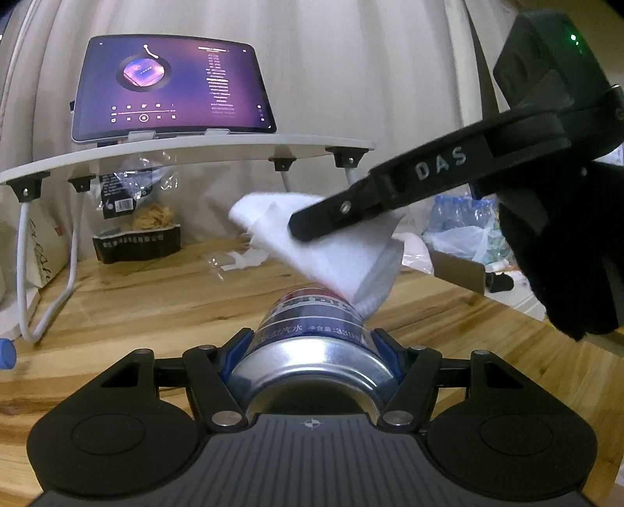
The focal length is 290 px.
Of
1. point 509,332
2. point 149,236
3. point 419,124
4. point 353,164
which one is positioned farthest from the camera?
point 419,124

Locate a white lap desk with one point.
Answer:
[187, 156]

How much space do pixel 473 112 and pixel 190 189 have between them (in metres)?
1.111

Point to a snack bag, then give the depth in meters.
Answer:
(137,218), 0.558 meters

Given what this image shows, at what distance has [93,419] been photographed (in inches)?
1.87

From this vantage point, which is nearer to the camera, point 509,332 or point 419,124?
point 509,332

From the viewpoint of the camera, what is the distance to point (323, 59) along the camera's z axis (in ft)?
2.121

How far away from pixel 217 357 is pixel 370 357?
0.055 meters

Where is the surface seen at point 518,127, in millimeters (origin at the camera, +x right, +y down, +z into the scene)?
(69, -45, 71)

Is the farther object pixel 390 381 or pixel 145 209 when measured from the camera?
pixel 145 209

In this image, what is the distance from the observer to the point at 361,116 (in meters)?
0.735

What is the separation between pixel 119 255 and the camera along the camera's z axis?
553 millimetres

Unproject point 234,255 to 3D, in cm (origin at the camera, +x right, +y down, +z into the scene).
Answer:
(-12.9, -1.5, 47.6)

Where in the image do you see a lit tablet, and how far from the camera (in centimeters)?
[172, 90], 24.9 centimeters

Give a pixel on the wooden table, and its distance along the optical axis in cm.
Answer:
(137, 308), 33.8 cm

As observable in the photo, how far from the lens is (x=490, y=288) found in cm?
60.6

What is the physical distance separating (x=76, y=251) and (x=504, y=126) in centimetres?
56.3

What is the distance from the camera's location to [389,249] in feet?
0.505

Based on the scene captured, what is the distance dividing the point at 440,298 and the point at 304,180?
50.2 cm

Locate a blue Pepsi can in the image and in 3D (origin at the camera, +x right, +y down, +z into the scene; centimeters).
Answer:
(312, 332), at (0.0, 2.2, 9.3)

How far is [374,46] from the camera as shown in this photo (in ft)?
2.277

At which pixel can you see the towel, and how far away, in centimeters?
(343, 257), 15.5 centimeters

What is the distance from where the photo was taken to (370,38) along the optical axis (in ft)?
2.236
